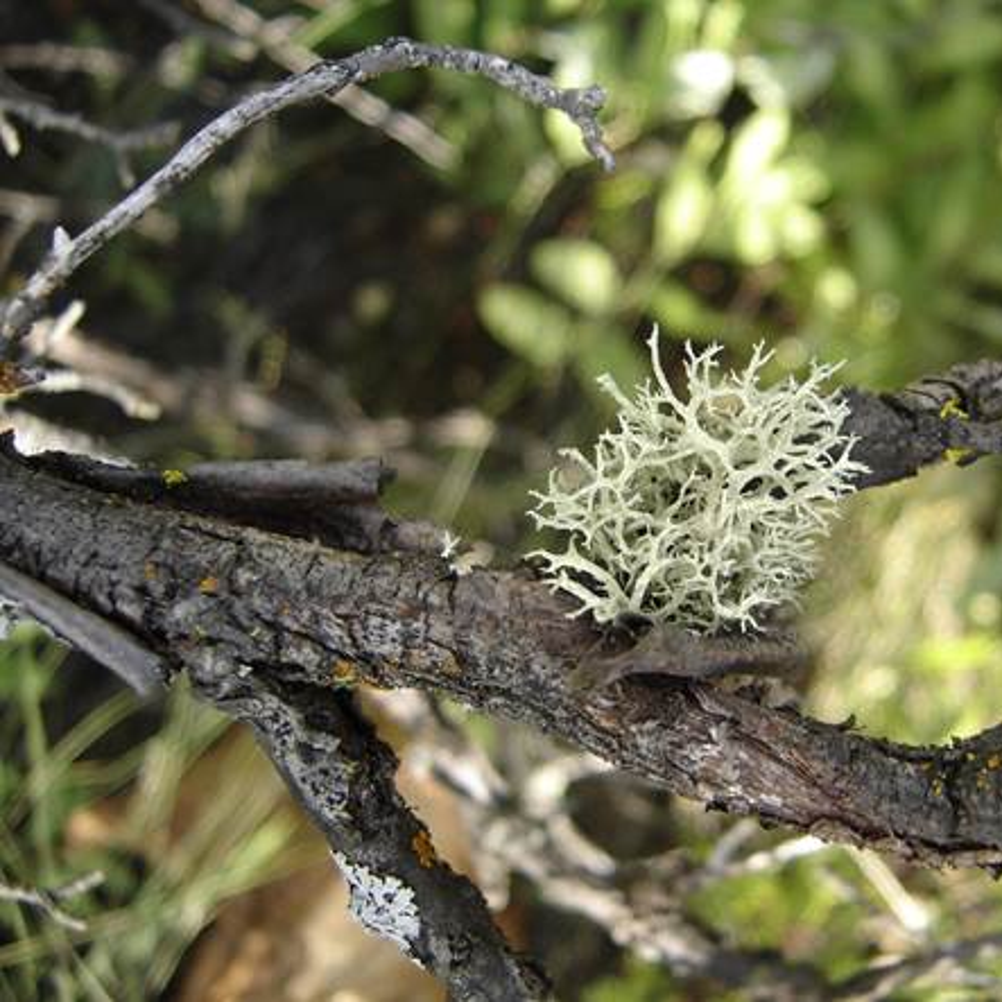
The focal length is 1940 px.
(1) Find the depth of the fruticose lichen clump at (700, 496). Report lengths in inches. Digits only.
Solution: 8.9
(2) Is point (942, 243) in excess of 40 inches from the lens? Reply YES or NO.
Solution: NO
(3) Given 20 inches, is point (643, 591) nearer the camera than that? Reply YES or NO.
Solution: YES
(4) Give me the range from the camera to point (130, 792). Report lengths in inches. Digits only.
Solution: 15.1
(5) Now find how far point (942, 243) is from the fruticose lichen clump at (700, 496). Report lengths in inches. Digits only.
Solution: 8.1
